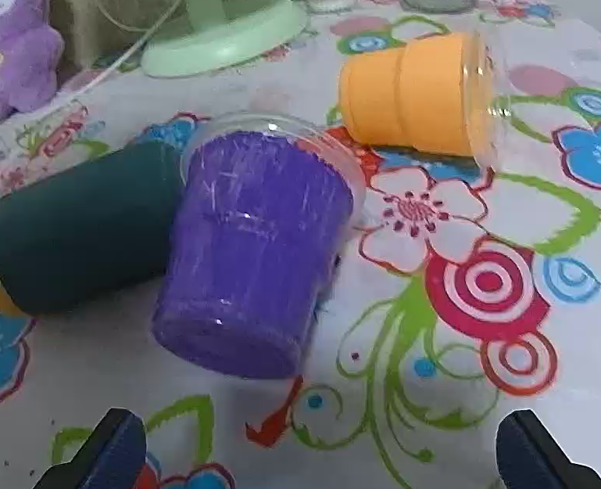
1. Point to the purple plush toy, then give the depth in inches.
(8, 31), 16.2 inches
2. Locate the orange cup and estimate the distance from the camera (inches).
(418, 98), 8.7 inches
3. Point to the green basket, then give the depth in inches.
no green basket visible
4. Where in the image can you see the purple cup?
(254, 258)
5. dist point (179, 261) to point (95, 258)?
2.7 inches
